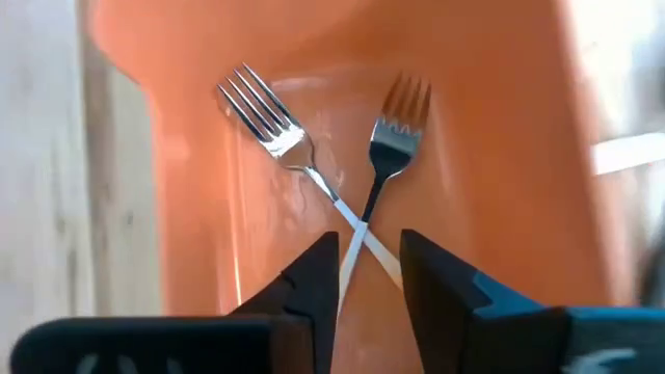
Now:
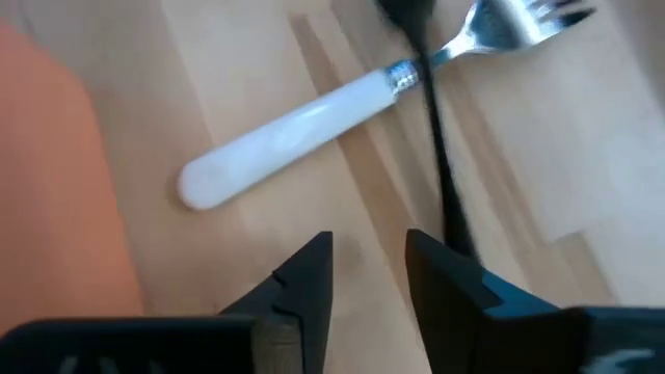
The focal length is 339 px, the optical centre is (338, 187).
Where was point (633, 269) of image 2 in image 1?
out of view
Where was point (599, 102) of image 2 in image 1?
out of view
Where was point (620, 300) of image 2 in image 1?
out of view
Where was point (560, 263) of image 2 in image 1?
out of view
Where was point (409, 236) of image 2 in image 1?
on the gripper
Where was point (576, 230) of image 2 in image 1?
out of view
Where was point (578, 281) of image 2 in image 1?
out of view
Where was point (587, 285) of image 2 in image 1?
out of view
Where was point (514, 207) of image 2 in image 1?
out of view
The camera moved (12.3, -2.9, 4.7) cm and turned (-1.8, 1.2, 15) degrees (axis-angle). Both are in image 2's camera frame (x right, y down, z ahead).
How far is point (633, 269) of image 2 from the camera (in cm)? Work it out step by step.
Match in image 1: out of view, so can't triangulate
Depth by eye: about 12.2 cm
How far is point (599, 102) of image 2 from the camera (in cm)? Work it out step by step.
Match in image 1: out of view, so can't triangulate
Depth by eye: about 12.6 cm
